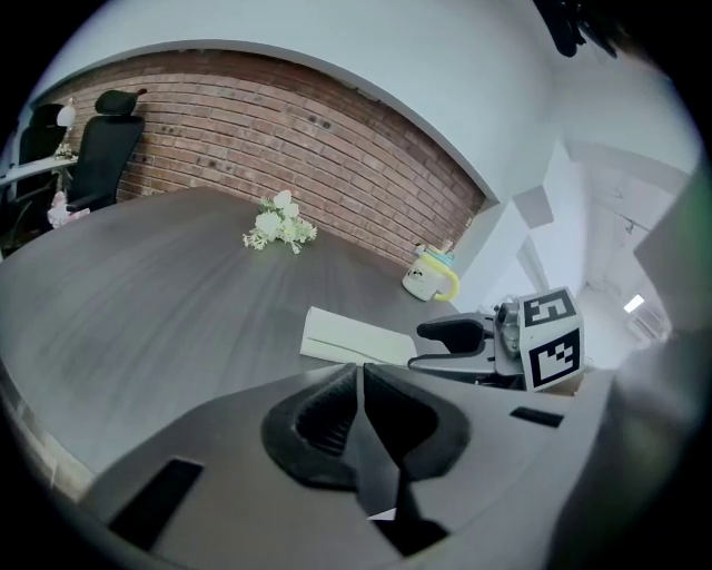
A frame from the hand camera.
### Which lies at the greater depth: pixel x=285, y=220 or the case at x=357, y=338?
Pixel x=285, y=220

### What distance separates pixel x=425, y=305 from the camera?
About 517 millimetres

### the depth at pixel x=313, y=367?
About 168 millimetres

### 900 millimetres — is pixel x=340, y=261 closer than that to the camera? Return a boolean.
True

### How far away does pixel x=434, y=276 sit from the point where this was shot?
About 504 millimetres

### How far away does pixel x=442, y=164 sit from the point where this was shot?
About 751 millimetres

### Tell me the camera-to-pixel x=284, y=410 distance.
About 48 millimetres

